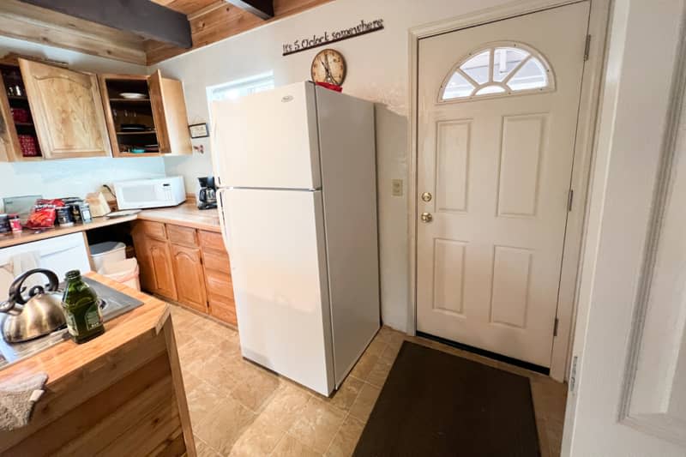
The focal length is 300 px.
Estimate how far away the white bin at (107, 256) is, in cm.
268.4
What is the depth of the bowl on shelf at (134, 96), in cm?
285.0
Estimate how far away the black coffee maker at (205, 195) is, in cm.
293.2
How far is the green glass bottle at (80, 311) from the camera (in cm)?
88.6
